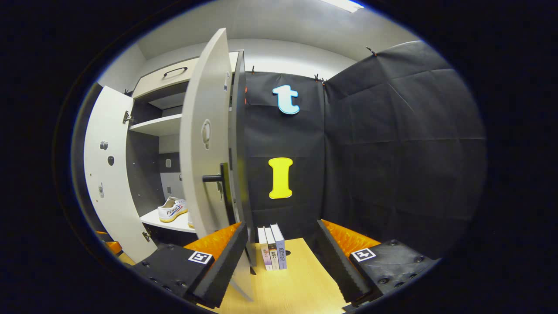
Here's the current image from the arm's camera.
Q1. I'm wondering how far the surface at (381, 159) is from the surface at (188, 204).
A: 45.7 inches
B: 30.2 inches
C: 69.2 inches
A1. B

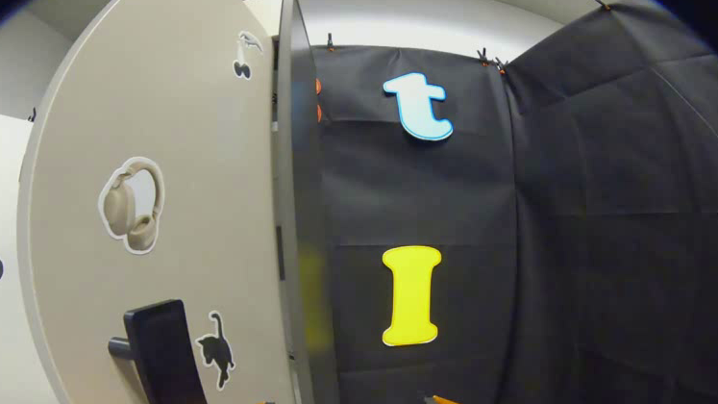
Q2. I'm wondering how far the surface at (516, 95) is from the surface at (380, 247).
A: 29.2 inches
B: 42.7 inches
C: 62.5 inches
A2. A

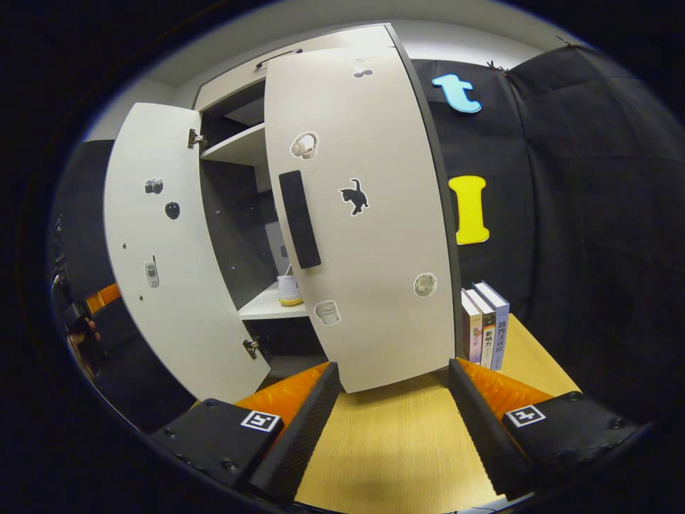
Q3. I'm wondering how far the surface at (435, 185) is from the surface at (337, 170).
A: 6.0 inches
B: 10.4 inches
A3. A

